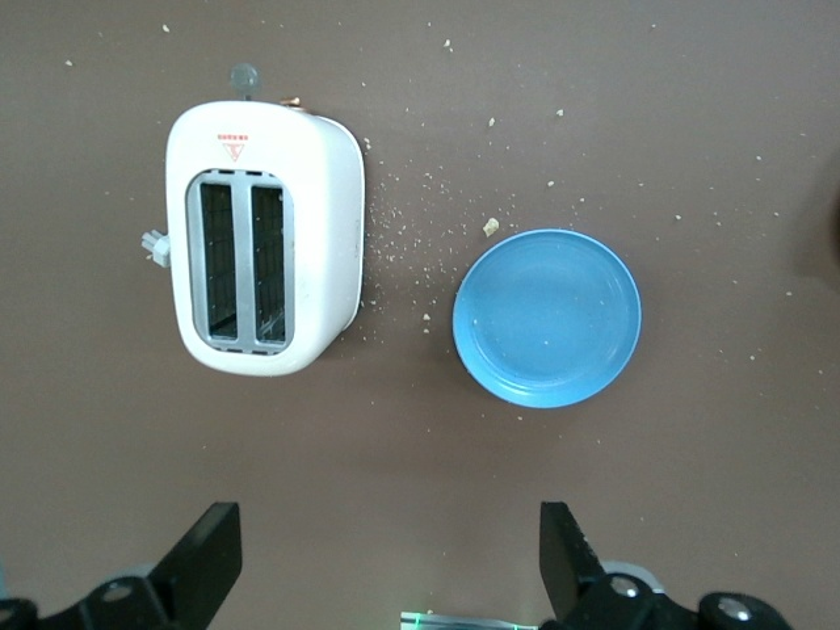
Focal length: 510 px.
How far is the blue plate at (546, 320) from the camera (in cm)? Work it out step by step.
True size ≈ 19.6 cm
Edges: (481, 384), (612, 253)
Apparent size = sqrt((612 - 481)^2 + (384 - 253)^2) = 185 px
Distance from the camera = focal length * true size / apparent size = 510 * 19.6 / 185 = 54.0 cm
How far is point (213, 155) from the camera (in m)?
0.382
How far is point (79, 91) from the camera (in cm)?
53.8
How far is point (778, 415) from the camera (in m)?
0.573
